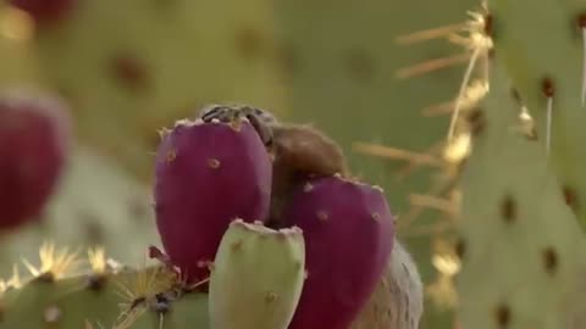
Q1. What's the z-distance of the purple prickly pear fruit near 208,189 from the camera (cm)?
A1. 107.0 cm

Q2. what is distance of point 247,244 to the camera
(in cm)
A2. 102.3 cm

Q3. Can you tell if point 502,172 is closer to the camera than point 275,146?
A3. No

Q4. What's the camera's distance to point 188,237 (cm)?
A4. 108.1 cm

